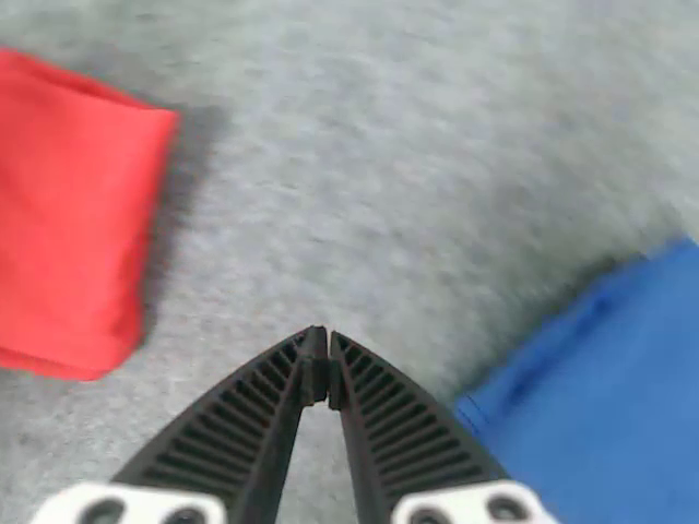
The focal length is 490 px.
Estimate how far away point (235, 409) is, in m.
0.097
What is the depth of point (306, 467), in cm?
28.6
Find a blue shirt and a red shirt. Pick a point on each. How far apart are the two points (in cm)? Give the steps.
Blue shirt: pixel (612, 383), depth ≈ 23.6 cm
Red shirt: pixel (64, 230), depth ≈ 23.6 cm
Offset across the image ≈ 27.1 cm
Depth offset = 23.6 - 23.6 = 0.0 cm
Total distance = sqrt(offset across the image^2 + depth offset^2) = sqrt(27.1^2 + 0.0^2) = 27.1 cm
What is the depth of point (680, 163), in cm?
30.8
